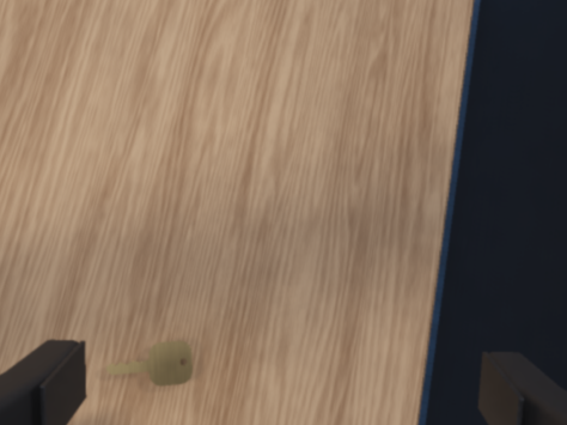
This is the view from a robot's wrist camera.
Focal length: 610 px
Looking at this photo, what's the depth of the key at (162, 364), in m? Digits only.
0.359
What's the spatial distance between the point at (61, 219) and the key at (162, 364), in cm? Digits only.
10.6
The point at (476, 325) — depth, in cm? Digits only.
111.1
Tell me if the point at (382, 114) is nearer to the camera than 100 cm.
Yes
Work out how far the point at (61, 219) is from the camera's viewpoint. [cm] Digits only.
37.1
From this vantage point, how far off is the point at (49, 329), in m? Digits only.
0.359
